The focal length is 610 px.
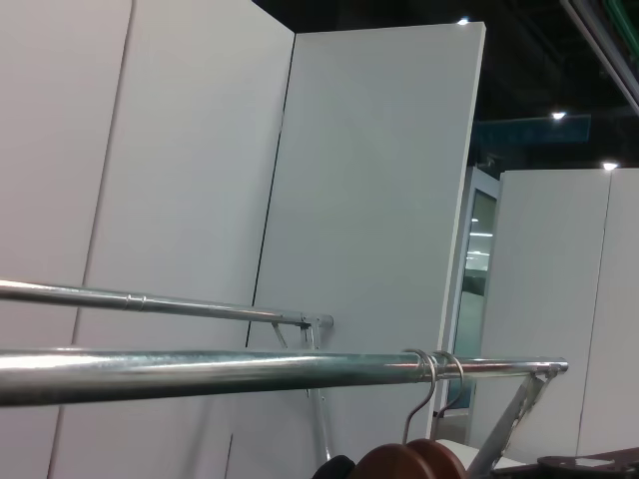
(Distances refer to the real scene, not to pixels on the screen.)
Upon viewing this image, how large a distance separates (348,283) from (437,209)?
0.716 ft

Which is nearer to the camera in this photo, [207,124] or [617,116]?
[207,124]

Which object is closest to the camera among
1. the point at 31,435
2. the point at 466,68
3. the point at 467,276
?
the point at 31,435

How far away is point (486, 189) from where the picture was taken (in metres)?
4.690

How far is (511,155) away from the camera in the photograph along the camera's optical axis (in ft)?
18.812

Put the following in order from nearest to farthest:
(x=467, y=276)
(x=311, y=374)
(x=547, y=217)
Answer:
(x=311, y=374) → (x=547, y=217) → (x=467, y=276)

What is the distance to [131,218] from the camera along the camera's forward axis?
100.3 cm

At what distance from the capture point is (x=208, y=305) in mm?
902

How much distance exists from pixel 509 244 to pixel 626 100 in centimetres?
354.4

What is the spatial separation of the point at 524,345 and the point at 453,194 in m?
1.162

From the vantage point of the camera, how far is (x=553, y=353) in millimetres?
1989

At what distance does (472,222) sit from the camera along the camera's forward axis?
15.548 ft

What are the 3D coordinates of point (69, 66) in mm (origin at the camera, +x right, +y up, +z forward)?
(-362, 262, 896)

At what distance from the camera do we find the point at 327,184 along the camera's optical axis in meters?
1.210

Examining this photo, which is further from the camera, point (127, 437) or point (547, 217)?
point (547, 217)

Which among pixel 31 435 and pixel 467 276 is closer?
pixel 31 435

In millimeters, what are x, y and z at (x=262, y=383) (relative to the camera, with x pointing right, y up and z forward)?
(-33, -81, 361)

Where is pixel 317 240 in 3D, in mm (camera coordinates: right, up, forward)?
(-3, 11, 1205)

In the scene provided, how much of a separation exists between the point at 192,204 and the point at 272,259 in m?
0.229

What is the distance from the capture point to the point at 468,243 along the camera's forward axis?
4863 millimetres

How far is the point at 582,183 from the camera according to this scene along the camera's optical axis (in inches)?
79.61

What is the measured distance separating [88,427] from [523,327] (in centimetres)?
152.0

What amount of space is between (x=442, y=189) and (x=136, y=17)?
0.581 m
